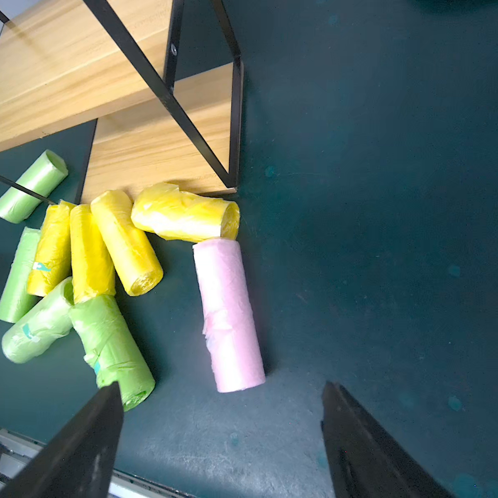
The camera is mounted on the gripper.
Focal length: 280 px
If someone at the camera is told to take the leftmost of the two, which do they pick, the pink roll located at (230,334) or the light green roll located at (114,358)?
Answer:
the light green roll
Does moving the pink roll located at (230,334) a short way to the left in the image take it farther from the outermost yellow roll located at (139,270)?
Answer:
no
